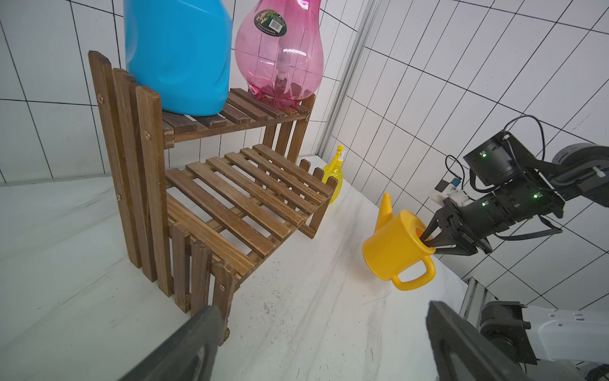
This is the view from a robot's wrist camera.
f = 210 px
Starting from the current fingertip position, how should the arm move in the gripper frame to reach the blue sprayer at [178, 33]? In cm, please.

To touch the blue sprayer, the robot must shift its gripper 12.1 cm left, 11.9 cm up and 16.6 cm forward.

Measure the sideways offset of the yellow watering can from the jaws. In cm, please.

Laterally, the yellow watering can lies away from the gripper tips by 15.0 cm right.

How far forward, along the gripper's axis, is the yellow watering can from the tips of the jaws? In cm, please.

For the fingertips to be even with the yellow watering can, the arm must advance 25.1 cm.

